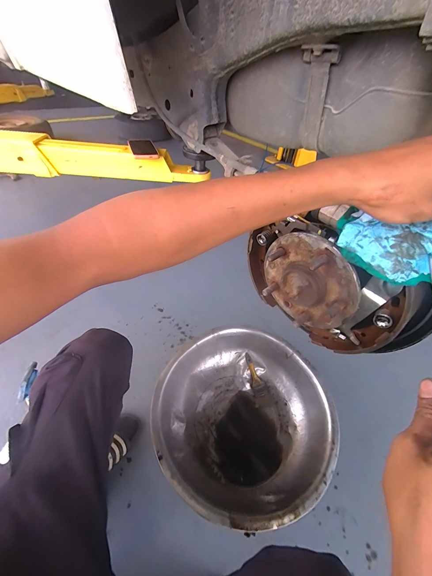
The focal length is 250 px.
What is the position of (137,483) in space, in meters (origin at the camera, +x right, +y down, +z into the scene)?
(-0.215, 0.535, 0.681)

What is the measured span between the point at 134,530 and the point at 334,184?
34.37 inches

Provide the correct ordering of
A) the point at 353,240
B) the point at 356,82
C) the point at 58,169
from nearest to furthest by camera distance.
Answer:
the point at 353,240 < the point at 356,82 < the point at 58,169

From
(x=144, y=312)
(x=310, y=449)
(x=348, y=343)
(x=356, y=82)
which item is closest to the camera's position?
(x=348, y=343)

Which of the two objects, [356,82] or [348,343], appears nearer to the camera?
[348,343]

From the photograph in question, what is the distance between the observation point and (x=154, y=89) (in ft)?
2.519

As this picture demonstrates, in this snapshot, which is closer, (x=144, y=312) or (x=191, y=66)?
(x=191, y=66)

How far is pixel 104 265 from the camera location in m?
0.217

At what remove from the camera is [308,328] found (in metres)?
0.451

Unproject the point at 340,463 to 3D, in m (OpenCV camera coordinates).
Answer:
(0.373, 0.523, 0.743)

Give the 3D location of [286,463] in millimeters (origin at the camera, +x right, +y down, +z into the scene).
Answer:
(203, 503, 715)

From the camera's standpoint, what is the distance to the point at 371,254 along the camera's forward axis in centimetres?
26.4

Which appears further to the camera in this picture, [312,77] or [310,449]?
[310,449]

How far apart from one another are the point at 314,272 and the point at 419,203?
5.61 inches

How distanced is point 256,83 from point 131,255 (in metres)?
0.621

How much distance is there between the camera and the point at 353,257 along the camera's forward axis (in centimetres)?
28.2

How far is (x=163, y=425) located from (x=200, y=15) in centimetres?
100.3

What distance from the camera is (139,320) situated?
3.491ft

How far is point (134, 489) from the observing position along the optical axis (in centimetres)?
67.2

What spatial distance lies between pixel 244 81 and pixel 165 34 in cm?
23.4

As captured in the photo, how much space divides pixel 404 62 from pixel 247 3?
300mm

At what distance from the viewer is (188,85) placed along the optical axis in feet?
2.144

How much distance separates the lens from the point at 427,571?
14.2cm
